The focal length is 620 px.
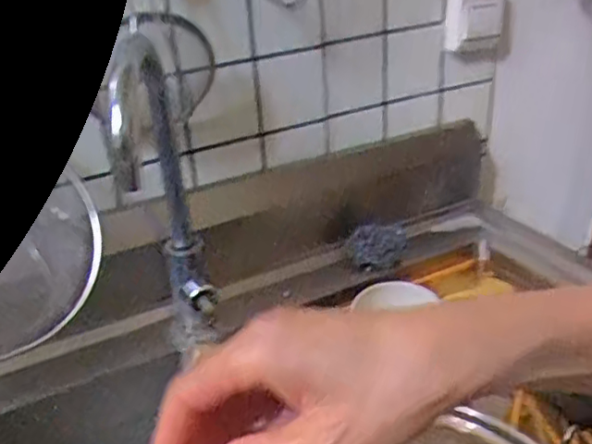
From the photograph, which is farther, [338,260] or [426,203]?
[426,203]

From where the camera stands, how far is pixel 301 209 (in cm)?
90.4

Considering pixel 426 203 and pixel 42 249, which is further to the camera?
pixel 426 203

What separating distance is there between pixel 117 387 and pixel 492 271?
1.708 ft

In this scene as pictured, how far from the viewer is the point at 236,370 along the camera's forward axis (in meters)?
0.237

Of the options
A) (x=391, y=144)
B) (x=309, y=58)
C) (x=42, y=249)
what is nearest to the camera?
(x=42, y=249)

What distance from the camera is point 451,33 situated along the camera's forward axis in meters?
0.858

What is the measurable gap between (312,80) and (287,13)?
0.150 meters

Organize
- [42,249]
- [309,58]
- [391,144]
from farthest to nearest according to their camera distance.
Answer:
[391,144] → [309,58] → [42,249]

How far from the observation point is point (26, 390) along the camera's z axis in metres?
0.679

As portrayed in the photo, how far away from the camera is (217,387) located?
23.9 cm

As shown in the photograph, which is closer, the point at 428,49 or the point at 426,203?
the point at 428,49

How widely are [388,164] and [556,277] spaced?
279mm

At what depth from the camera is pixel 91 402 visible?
2.304 ft

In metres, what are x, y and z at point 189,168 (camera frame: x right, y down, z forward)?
(-0.141, -0.070, 0.821)

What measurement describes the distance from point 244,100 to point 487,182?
0.449 m

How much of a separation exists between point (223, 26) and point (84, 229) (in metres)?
0.305

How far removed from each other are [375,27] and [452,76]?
15.9cm

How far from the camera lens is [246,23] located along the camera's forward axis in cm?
75.7

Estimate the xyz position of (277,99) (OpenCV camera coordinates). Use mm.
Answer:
(-25, -169, 861)

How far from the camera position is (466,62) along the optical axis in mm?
895

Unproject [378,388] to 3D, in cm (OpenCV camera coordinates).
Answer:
(3.0, 6.0, 22.6)

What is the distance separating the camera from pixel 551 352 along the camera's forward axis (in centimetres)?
23.7
